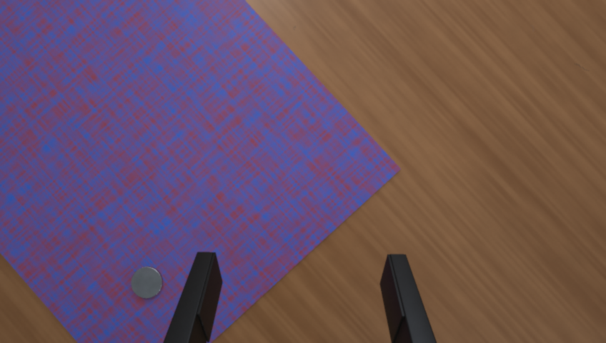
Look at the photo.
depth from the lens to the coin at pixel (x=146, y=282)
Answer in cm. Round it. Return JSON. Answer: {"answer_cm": 21}
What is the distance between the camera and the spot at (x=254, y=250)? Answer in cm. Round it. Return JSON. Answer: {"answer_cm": 21}
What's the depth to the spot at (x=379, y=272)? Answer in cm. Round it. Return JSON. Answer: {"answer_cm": 21}
